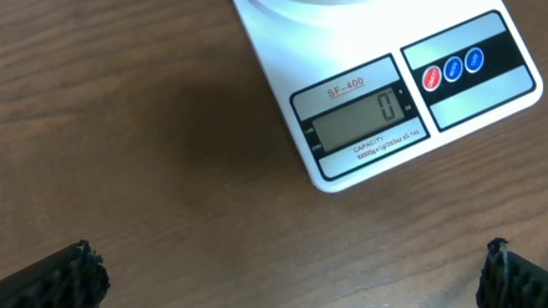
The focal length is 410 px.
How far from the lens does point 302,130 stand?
234 millimetres

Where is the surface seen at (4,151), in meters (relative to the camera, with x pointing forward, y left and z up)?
(0.265, 0.172, 0.002)

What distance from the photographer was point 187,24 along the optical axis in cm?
27.3

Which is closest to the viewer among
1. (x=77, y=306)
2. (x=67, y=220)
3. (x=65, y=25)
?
(x=77, y=306)

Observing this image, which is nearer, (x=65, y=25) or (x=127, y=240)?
(x=127, y=240)

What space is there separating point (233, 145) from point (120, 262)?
9.5cm

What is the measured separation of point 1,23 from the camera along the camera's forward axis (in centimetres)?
28.4

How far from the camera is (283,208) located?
0.801 ft

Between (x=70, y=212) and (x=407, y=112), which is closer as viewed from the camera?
(x=407, y=112)

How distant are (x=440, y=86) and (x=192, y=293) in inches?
7.41

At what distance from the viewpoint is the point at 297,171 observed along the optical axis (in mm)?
248

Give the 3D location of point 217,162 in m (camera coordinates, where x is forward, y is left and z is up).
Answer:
(0.253, 0.035, -0.005)

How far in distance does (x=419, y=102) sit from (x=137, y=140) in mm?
175

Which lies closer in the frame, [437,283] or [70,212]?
[437,283]

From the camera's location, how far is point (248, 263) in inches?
9.44

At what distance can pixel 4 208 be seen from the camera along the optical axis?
258 mm

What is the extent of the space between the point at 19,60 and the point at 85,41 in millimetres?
46

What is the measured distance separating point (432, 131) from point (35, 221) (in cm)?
24.5

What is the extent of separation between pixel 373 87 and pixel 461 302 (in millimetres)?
131

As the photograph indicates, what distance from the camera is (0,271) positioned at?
0.822 feet

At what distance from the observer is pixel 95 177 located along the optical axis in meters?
0.26

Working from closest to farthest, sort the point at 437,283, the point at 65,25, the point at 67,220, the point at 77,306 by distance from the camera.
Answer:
the point at 77,306, the point at 437,283, the point at 67,220, the point at 65,25

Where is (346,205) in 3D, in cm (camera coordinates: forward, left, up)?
(24.2, -4.4, -3.0)
